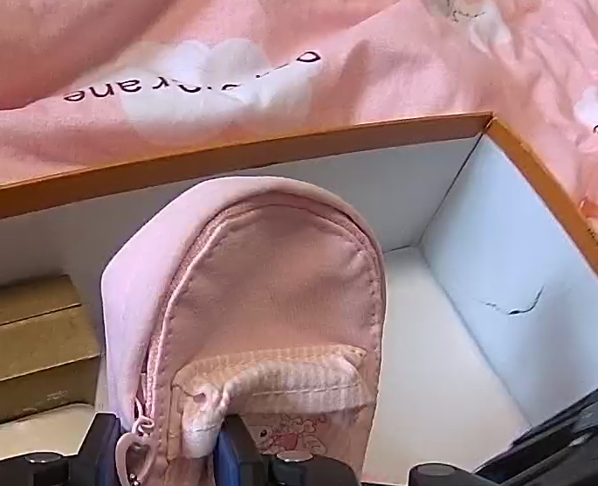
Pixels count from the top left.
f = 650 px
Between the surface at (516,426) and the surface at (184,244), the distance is 0.297 metres.
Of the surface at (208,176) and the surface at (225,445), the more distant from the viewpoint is the surface at (208,176).
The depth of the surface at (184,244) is 0.135 metres.
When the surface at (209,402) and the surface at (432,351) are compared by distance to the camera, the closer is the surface at (209,402).
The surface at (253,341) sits 0.149 metres from the camera.
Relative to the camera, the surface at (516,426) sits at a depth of 0.365 metres.
